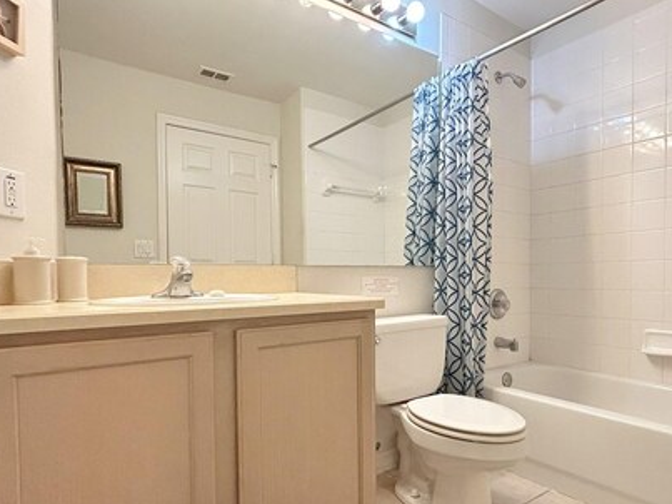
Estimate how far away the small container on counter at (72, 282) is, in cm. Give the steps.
Edges: (72, 256), (72, 302)
Physical span ~ 12.2 cm
Span in pixels = 302 - 256 = 46 px
Focal length ~ 410 px
Distance = focal length * physical span / span in pixels = 410 * 12.2 / 46 = 108.7 cm
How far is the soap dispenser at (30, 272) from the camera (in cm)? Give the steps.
Edges: (31, 240), (33, 304)
Physical span ~ 15.8 cm
Span in pixels = sqrt((33 - 31)**2 + (304 - 240)**2) = 64 px
Distance = focal length * physical span / span in pixels = 410 * 15.8 / 64 = 101.2 cm
